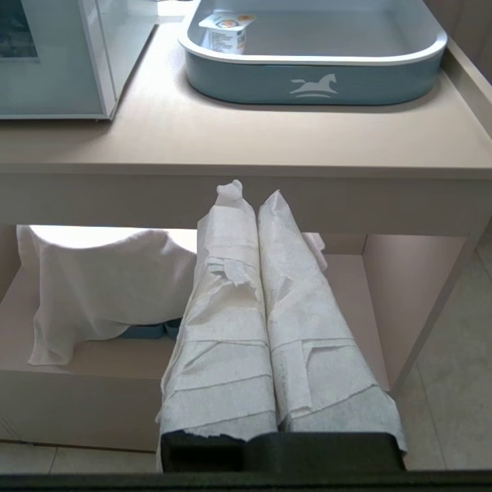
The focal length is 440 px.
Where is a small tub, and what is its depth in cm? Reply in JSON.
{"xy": [343, 42], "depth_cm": 67.7}
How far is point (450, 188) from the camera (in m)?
0.471
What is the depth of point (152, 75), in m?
0.608
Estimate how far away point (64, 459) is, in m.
1.094
